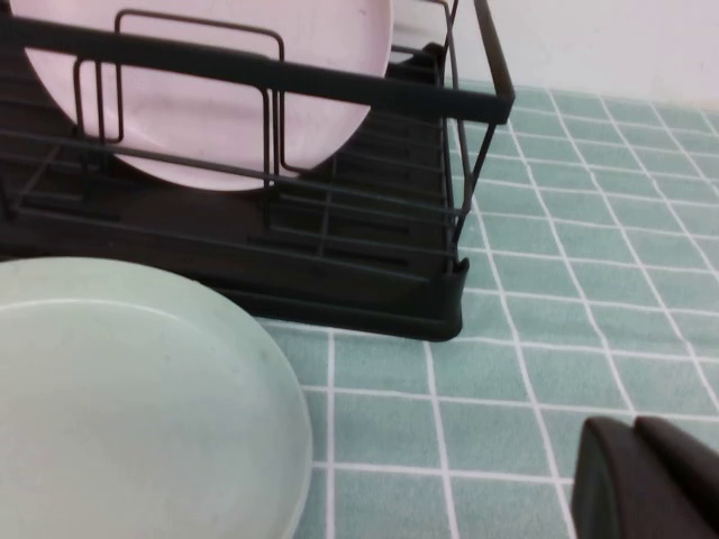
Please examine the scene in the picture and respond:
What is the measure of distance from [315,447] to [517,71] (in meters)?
0.440

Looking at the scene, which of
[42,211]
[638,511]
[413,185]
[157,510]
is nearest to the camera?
[638,511]

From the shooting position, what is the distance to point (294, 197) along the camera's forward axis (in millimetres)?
393

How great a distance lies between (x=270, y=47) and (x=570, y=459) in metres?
0.264

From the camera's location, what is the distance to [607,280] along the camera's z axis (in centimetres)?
42.1

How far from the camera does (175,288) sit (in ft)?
1.071

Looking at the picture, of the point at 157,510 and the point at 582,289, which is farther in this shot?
the point at 582,289

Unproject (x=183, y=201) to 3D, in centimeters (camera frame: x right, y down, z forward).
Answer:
(-9.4, -4.3, 38.4)

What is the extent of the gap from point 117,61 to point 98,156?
13.1 centimetres

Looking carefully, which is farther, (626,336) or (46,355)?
(626,336)

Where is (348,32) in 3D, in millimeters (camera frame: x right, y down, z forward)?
(-1, -135, 373)

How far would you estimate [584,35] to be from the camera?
590 millimetres

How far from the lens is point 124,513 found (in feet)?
0.849

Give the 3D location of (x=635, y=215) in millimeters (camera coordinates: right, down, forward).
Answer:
(201, -44, 483)

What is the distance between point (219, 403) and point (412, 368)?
0.323 feet

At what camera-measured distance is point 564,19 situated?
581 mm

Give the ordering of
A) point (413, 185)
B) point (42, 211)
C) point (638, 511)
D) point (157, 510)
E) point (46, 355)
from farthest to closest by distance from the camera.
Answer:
point (413, 185)
point (42, 211)
point (46, 355)
point (157, 510)
point (638, 511)

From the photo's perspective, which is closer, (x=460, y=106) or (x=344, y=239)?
(x=460, y=106)

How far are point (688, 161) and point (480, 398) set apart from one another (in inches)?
13.40

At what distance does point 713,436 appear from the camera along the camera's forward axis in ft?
1.103

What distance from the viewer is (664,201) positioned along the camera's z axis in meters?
0.501

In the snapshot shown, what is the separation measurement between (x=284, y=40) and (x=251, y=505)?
246 mm

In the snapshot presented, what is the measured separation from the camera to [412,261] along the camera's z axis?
378 millimetres
